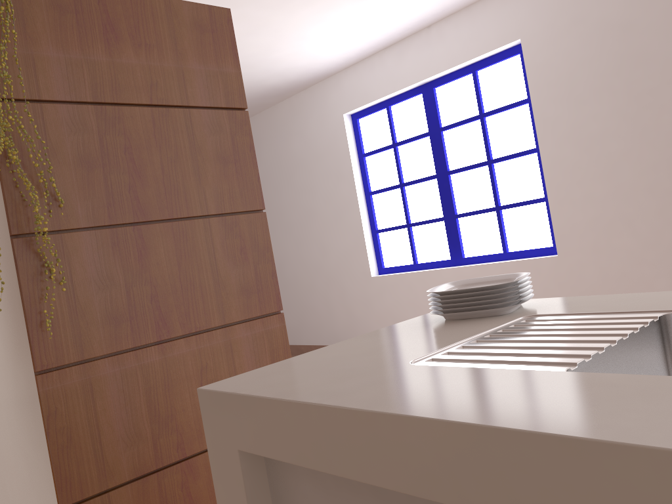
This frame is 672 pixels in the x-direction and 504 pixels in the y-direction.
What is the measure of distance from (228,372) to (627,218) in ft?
8.48

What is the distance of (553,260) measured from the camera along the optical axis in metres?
3.81

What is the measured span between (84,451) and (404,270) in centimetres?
346

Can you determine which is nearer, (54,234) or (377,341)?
(377,341)

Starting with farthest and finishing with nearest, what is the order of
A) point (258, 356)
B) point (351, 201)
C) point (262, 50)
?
point (351, 201) → point (262, 50) → point (258, 356)

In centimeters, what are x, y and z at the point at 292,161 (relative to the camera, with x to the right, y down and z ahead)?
(-42, -87, 564)

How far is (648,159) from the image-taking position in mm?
3315

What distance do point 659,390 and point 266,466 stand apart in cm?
65

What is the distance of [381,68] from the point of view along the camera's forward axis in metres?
4.67

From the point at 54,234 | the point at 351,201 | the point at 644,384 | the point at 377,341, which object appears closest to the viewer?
the point at 644,384

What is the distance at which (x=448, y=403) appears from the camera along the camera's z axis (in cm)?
70

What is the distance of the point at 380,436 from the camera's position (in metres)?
0.72

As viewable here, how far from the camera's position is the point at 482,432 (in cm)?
61

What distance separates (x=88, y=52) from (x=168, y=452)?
1325 mm

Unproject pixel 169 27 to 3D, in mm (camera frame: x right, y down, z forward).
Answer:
(-595, -804, 2083)

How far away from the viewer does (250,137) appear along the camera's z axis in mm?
2263

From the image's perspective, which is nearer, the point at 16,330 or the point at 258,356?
the point at 16,330

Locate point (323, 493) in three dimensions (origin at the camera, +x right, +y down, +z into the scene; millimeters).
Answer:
(-20, 374, 901)

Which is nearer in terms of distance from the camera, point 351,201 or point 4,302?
point 4,302

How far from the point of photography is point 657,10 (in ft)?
10.4

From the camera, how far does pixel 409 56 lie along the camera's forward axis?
4444mm

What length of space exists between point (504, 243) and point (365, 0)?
6.24 feet

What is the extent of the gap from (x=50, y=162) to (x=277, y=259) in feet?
14.0
